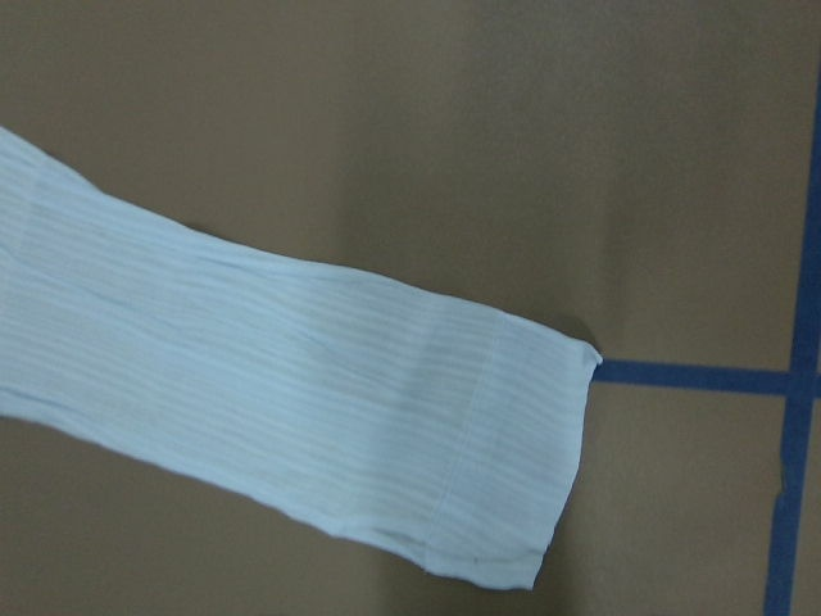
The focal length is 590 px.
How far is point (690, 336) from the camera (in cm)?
24.3
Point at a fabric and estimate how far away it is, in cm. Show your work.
Location: (406, 417)
Edges: (221, 486), (302, 262)
Apparent size = √((302 − 221)² + (486 − 262)²) = 238 px
Actual size ≈ 12.0 cm
Distance from the camera = focal length × actual size / apparent size = 590 × 12.0 / 238 = 29.7 cm
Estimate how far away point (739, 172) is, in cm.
23.4
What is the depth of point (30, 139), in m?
0.305
